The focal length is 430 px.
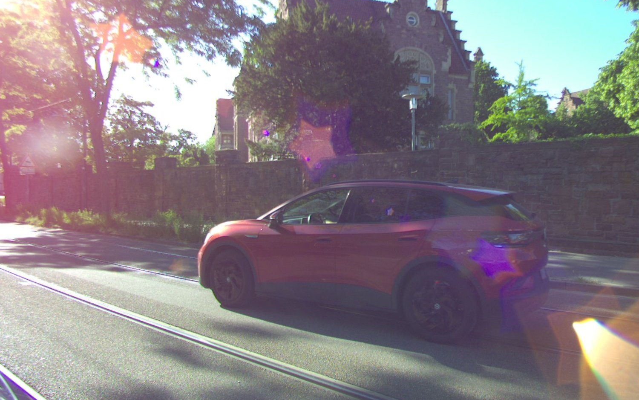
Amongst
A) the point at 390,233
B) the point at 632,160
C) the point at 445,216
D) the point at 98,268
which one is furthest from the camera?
the point at 98,268

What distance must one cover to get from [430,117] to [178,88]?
11.9m

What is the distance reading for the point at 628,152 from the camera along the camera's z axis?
7799 mm

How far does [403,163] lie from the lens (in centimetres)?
1123

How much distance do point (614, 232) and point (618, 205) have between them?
558 cm

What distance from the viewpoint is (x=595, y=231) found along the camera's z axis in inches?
136

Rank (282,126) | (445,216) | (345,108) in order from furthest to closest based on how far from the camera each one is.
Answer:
(282,126) > (345,108) > (445,216)

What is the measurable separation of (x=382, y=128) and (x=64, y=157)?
56.7m

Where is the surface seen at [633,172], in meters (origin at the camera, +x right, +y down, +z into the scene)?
(6.05, -0.50, 7.78)

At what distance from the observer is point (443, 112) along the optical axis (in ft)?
62.5

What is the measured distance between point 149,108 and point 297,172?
126ft

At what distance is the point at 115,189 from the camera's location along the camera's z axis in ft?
75.3

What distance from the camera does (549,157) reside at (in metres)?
8.79

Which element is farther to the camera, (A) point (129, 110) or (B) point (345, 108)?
(A) point (129, 110)

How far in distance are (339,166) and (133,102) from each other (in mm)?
40377

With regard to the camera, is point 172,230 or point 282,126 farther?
point 282,126

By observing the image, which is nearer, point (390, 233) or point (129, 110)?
point (390, 233)

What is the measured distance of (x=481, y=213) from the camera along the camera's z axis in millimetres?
4075

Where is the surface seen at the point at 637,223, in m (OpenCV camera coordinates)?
(6.17, 0.45, 7.86)

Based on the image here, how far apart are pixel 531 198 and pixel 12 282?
801 cm

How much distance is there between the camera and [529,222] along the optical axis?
12.4ft

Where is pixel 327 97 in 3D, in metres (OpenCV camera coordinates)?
(0.37, -4.23, 17.86)

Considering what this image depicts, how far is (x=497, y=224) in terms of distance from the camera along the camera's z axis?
387 cm
